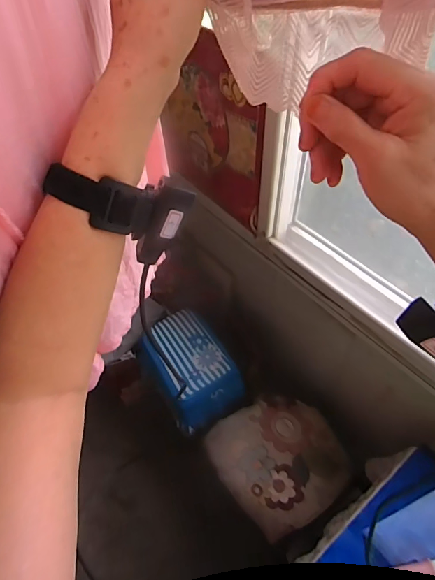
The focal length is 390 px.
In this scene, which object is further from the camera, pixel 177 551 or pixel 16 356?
pixel 177 551

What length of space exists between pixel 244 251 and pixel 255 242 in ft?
0.798

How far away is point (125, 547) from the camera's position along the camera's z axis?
1.411 m

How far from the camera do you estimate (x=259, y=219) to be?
0.990 metres

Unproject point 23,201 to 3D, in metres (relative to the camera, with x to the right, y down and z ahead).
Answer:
(-0.136, -0.062, 0.275)

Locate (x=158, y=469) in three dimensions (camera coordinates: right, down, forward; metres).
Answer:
(-0.229, 0.699, 1.520)

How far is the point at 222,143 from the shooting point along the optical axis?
950 mm

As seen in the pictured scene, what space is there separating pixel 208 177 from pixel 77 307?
2.828 ft

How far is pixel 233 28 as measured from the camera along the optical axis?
294mm

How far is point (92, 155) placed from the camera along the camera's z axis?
0.844 feet

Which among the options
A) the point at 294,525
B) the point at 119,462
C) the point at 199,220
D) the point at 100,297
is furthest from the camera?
the point at 119,462

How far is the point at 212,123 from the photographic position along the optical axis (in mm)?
941

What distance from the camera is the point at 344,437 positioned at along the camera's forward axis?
1196 mm

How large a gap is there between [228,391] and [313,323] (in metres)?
0.337

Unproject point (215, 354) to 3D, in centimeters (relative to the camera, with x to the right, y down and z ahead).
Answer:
(-0.8, 20.4, 123.6)

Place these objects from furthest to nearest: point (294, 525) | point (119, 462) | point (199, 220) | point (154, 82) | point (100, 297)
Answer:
point (119, 462) > point (199, 220) > point (294, 525) > point (100, 297) > point (154, 82)

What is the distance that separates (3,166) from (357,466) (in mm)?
1229

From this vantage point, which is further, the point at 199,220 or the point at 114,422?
the point at 114,422

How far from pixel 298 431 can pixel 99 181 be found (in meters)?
1.079

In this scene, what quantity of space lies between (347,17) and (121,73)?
0.170m

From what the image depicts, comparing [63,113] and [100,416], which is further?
[100,416]

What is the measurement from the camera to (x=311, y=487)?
1095mm

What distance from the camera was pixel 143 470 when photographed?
151.5 cm
